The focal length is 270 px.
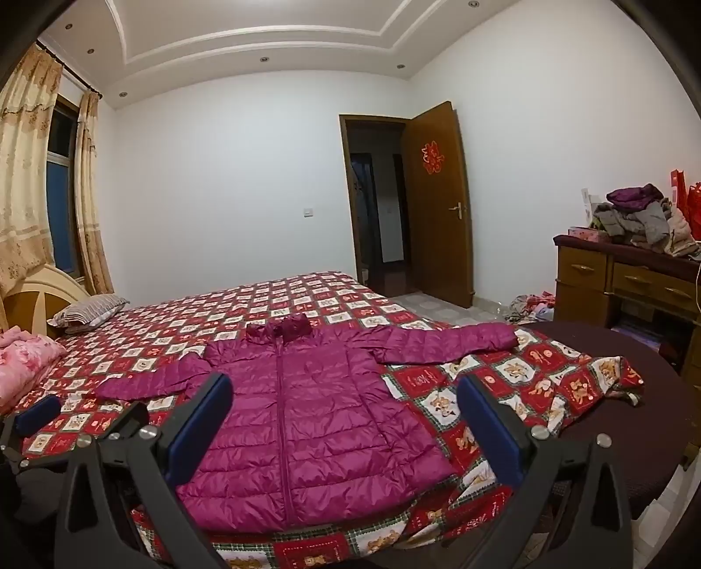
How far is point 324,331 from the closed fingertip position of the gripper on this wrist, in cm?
59.9

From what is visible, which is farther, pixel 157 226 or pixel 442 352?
pixel 157 226

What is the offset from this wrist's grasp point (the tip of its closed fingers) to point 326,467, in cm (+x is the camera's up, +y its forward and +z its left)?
(-17.9, 16.6, 2.2)

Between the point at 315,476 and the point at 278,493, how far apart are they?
0.170 feet

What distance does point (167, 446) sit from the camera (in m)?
0.067

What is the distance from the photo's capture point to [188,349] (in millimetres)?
710

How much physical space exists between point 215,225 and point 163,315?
1.297 meters

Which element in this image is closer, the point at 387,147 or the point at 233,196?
the point at 233,196

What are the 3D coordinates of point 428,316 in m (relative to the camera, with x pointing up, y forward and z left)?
(-0.157, 2.312, -0.764)

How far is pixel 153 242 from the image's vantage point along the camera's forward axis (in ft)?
6.604

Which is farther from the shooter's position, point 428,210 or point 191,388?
point 428,210

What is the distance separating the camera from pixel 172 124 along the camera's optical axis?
5.892ft

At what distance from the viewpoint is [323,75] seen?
2110 millimetres

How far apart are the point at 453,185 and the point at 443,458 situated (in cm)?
237.0

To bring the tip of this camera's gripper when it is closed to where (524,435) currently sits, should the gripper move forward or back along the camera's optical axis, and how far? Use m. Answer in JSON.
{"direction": "back", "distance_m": 0.056}

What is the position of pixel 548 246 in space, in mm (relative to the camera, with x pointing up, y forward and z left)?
(354, 1405, -1393)

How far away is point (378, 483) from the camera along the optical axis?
0.275 m

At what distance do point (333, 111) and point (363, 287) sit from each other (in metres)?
2.136

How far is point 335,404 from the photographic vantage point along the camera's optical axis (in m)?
0.409

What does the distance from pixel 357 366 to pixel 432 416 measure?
0.189m

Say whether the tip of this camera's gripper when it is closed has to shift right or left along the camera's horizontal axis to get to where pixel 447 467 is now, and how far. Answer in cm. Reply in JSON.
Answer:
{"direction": "right", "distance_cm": 13.1}

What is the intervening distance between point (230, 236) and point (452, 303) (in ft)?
7.288

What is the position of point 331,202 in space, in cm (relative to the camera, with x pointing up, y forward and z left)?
(93.0, 248.1, 10.8)

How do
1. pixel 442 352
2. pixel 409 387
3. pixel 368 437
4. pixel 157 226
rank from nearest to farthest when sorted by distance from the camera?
pixel 368 437 → pixel 409 387 → pixel 442 352 → pixel 157 226

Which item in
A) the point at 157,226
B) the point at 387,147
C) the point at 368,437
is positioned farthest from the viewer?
the point at 387,147

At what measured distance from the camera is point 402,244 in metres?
3.638

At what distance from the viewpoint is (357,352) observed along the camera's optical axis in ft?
1.839
